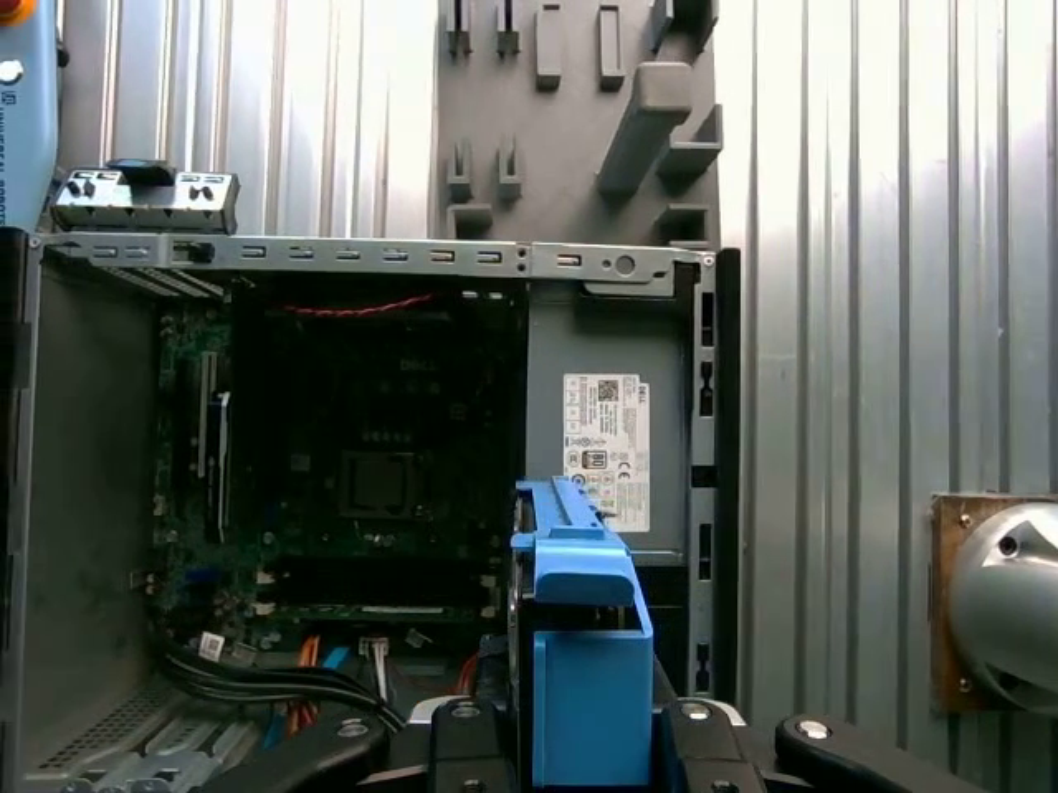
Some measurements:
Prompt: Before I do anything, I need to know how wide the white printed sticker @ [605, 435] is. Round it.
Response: 4 centimeters

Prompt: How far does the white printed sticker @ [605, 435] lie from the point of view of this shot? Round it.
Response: 32 centimeters

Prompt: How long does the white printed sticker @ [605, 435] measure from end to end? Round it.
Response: 7 centimeters

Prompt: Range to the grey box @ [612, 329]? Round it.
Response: 32 centimeters

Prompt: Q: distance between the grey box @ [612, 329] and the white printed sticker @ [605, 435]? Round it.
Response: 5 centimeters

